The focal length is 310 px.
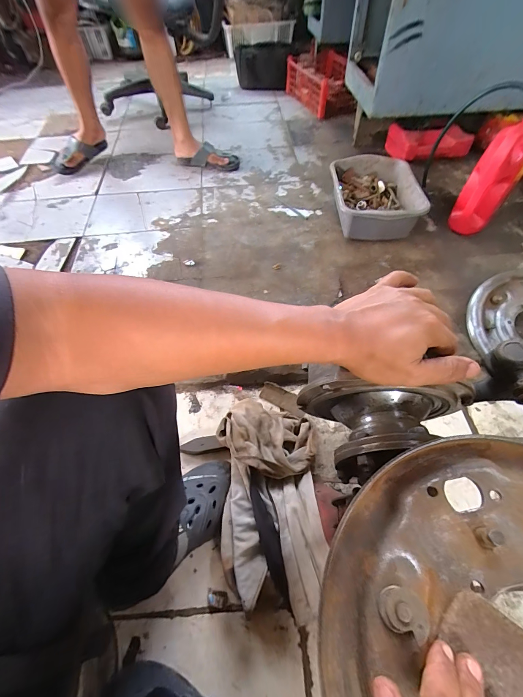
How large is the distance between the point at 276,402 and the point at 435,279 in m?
0.575

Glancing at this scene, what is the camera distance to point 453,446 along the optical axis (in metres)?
0.289

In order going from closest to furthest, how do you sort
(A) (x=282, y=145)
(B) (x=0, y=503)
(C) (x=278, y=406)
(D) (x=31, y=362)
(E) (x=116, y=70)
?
(D) (x=31, y=362) < (B) (x=0, y=503) < (C) (x=278, y=406) < (A) (x=282, y=145) < (E) (x=116, y=70)

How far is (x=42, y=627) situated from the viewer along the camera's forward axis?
0.247 metres

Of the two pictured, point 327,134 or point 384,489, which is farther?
point 327,134

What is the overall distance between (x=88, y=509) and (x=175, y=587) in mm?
386

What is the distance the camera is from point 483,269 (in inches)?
33.50

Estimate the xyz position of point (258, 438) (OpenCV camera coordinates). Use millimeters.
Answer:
(-6, 168, 582)

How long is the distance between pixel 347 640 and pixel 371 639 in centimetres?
2.1

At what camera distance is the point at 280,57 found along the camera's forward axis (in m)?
1.201

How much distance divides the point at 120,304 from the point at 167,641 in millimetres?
558

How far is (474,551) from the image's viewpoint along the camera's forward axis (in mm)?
239

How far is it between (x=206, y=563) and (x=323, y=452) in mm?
293

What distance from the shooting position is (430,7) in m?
0.744

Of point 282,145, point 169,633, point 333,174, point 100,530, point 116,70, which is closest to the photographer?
point 100,530

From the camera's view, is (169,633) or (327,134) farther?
(327,134)

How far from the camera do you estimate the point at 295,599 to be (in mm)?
473

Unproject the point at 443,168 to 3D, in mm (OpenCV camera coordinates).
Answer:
(646, -639, 1102)

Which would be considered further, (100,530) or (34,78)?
(34,78)

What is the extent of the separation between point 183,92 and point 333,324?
1.557 metres

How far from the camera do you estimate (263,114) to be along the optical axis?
1332 millimetres

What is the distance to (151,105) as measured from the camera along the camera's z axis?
4.166ft

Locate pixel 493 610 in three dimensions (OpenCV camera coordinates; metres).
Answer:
(0.159, 0.179, 0.213)
